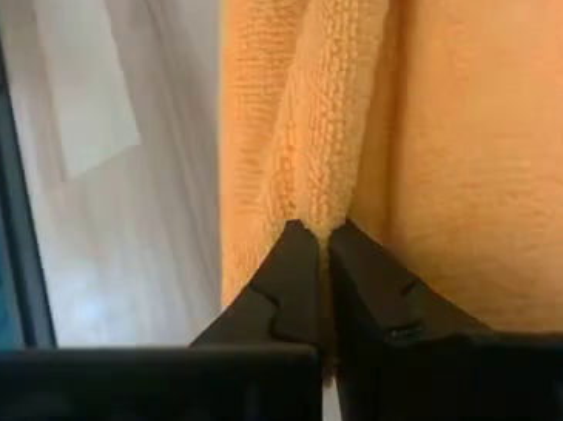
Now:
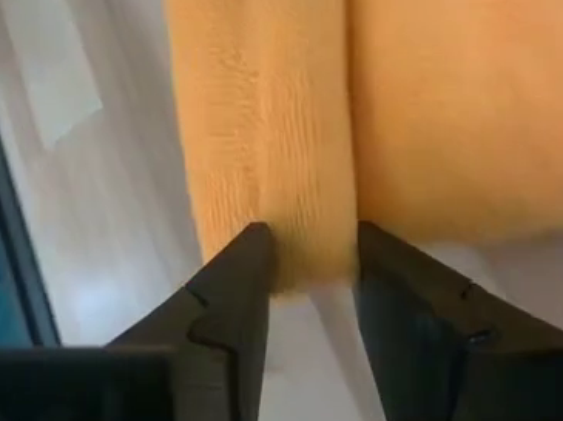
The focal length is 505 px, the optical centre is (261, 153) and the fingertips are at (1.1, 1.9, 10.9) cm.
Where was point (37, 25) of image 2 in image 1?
[76, 46]
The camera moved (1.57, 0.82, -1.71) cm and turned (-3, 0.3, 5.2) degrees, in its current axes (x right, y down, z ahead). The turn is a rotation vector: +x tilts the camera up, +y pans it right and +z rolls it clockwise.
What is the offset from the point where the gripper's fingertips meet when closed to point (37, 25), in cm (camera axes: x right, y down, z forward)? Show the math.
In image 1: (76, 46)
Lens distortion: small
Without the rotation = (76, 46) rotated by (3, -0.3, -5.2) degrees = (61, 36)
Parallax in x = 61 − 37 = 24 px
Pixels from centre = 61 − 261 = -200 px
Depth = (focal length × move right − pixels from centre × move ahead) / parallax = (505 × 1.57 − (-200) × (-1.71)) / 24 = (792.85 − 342) / 24 = 450.85 / 24 = 18.8 cm
Right of the camera = (x − centre x) × depth / focal length = (37 − 261) × 18.8 / 505 = -8.3 cm
Down from the camera = (y − centre y) × depth / focal length = (25 − 153) × 18.8 / 505 = -4.8 cm
From the fingertips = (right, down, depth) − fingertips = (-8.3, -4.8, 18.8) − (1.1, 1.9, 10.9) = (-9.4, -6.7, 7.9) cm
Would the fingertips close on that exact spot? no
